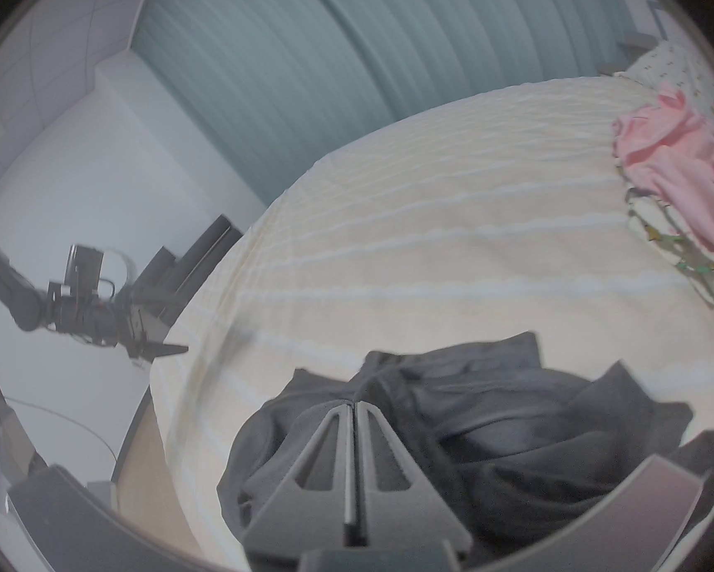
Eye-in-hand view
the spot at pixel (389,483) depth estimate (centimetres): 4.4
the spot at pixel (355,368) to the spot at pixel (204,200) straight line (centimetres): 245.9
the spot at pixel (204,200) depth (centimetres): 183.5
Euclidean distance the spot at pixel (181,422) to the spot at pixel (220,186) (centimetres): 234.0
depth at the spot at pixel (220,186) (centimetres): 188.3
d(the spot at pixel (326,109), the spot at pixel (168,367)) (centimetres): 168.5
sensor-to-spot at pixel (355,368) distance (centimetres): 18.4
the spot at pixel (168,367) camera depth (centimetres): 43.9
